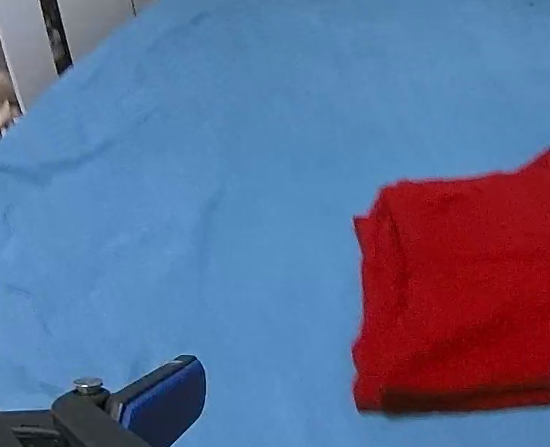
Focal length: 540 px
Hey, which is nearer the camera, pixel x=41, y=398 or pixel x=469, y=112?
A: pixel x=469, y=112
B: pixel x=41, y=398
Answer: B
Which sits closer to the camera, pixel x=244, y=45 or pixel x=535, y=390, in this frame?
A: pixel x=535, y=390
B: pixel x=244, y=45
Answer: A
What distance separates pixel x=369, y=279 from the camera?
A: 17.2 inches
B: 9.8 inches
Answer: A
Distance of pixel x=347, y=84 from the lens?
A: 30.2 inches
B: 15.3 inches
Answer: A
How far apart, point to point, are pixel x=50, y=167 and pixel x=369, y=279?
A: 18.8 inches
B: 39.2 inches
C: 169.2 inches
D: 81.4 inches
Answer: A
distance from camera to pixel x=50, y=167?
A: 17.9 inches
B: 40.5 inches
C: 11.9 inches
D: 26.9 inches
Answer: D
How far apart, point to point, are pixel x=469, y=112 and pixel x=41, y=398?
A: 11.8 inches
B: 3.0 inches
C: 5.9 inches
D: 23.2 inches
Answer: D
